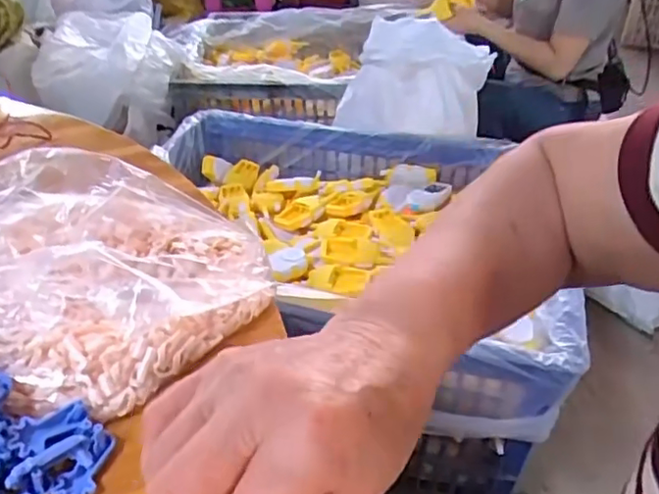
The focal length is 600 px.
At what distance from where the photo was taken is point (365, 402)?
19.3cm

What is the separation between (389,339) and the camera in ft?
0.77

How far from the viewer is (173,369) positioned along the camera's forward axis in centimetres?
34.4

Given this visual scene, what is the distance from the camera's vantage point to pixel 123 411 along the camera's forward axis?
1.045 ft

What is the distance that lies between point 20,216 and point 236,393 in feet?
0.96

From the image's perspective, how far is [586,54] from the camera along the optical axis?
1480mm

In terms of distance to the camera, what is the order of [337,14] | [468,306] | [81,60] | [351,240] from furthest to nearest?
[337,14] > [81,60] > [351,240] > [468,306]

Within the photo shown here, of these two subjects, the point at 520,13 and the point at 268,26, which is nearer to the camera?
the point at 520,13

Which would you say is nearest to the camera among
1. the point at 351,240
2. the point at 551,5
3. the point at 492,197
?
the point at 492,197

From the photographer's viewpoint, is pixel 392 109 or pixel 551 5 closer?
pixel 392 109

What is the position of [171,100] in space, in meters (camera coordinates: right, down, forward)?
(-0.474, -0.439, 1.759)

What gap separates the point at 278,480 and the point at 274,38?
2.24m

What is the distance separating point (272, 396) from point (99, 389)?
0.571 feet

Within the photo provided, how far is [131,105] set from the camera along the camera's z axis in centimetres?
157.3

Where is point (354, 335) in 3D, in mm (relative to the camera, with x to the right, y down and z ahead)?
(10, 35, 233)

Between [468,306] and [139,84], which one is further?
[139,84]

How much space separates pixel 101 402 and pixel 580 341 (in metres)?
0.69

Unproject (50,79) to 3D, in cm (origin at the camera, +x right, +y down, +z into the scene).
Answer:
(-66.4, -39.8, 138.0)

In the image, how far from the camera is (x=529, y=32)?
159.9 centimetres

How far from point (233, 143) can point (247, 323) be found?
126.5 centimetres

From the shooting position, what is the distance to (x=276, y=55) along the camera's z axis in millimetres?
2290

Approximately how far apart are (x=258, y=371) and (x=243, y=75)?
166.5 cm

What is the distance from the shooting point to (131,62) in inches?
53.99
